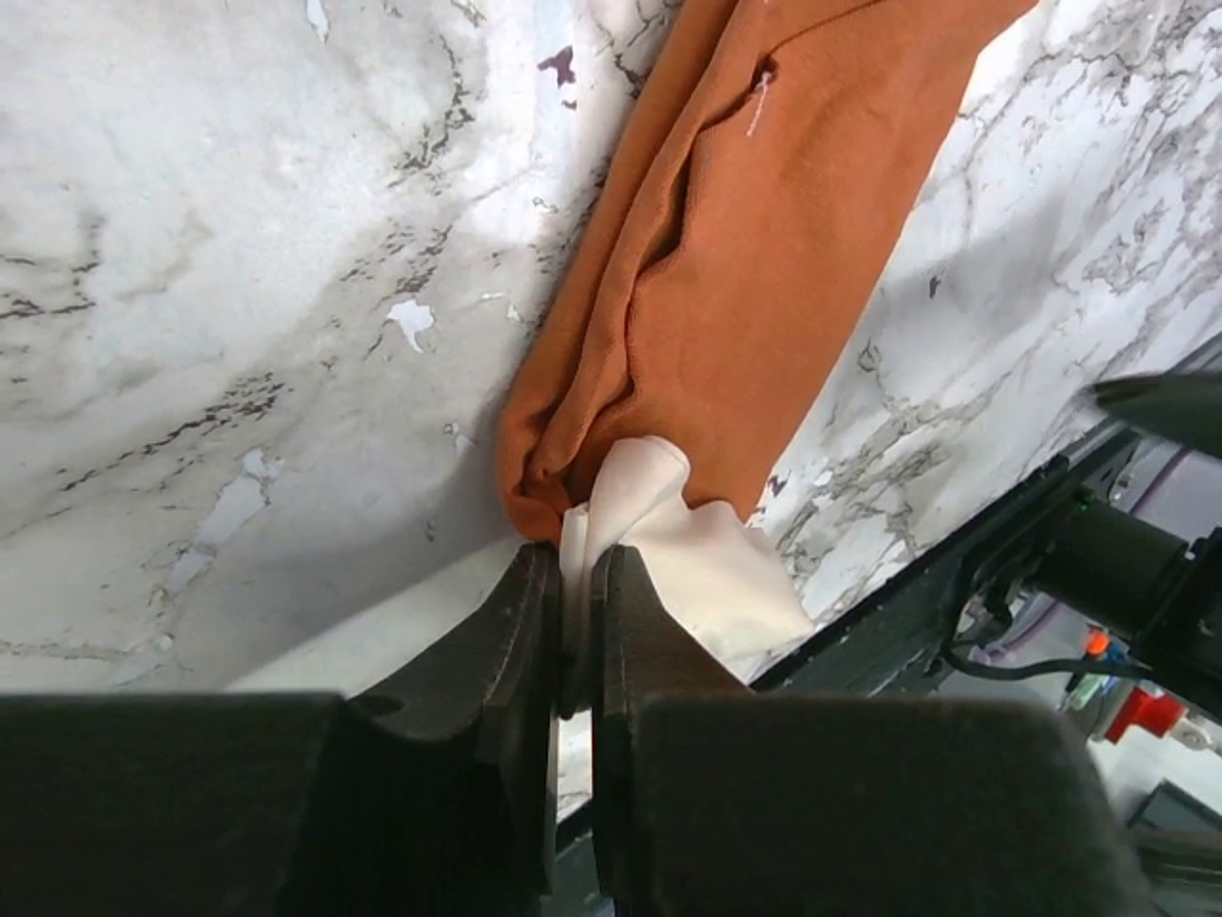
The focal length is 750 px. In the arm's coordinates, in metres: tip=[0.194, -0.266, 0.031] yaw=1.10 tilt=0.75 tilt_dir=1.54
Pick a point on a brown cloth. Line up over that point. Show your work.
Brown cloth: at (787, 128)
Spot straight below the gripper: (527, 517)
Gap right in the image ≈ 0.056 m
Gap up in the image ≈ 0.073 m
Image right, in the arm's axes = (cos(yaw), sin(yaw)) = (cos(1.10), sin(1.10)) = (0.454, 0.891)
Image up, in the arm's axes = (-sin(yaw), cos(yaw)) = (-0.891, 0.454)
Move = gap right × image right + gap up × image up = 0.056 × (0.454, 0.891) + 0.073 × (-0.891, 0.454) = (-0.040, 0.083) m
Target = tip + move = (0.194, -0.266) + (-0.040, 0.083) = (0.154, -0.183) m
Length of the move = √((-0.040)² + 0.083²) = 0.092 m
Lined up already (within 0.02 m)? 0.092 ≥ 0.02, so no
